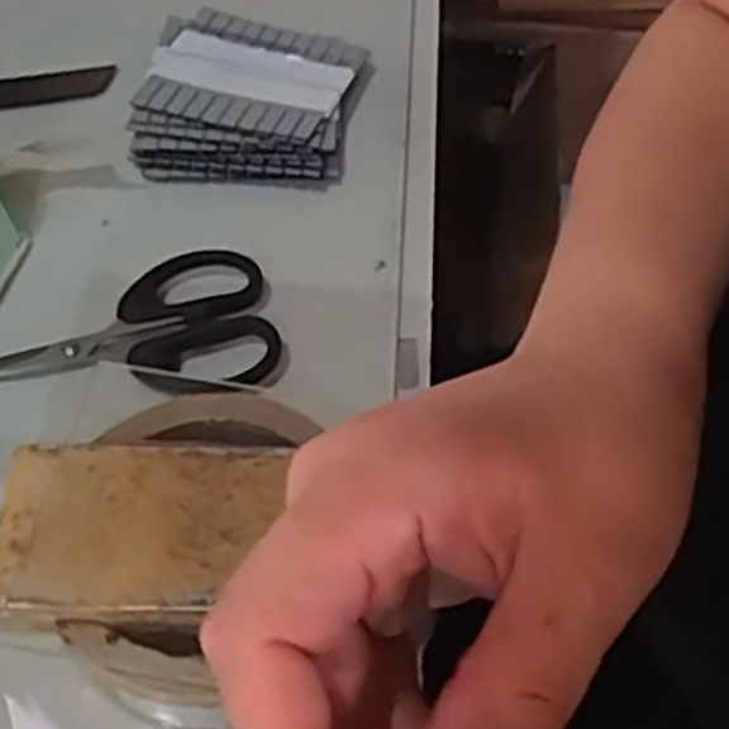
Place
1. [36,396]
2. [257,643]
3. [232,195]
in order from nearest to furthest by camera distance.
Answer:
[257,643] → [36,396] → [232,195]

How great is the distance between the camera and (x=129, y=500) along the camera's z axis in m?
0.282

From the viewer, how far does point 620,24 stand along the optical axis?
1015mm

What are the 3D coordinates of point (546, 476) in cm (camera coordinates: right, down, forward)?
(3.4, 2.1, 19.0)

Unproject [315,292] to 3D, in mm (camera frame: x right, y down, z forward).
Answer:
(-19, -27, 389)

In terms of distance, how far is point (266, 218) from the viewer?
408 millimetres

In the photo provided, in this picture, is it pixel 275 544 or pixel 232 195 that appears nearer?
pixel 275 544

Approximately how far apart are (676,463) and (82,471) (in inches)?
6.45

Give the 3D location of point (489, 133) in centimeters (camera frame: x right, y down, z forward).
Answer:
(13.4, -24.7, 109.0)

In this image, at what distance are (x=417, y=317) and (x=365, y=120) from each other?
104 millimetres

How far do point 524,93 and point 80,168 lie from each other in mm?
673

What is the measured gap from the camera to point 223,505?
282mm

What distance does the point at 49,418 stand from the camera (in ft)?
1.169

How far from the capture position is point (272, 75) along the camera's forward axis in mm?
436

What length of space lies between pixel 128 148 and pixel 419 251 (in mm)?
128

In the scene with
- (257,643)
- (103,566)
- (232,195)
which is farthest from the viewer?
(232,195)

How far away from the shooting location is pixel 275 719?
16.8 centimetres

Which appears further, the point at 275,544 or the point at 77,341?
the point at 77,341

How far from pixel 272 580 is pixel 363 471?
0.084 feet

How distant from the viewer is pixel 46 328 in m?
0.366

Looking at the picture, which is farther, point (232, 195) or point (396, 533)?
point (232, 195)

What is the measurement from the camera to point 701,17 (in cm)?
36.3
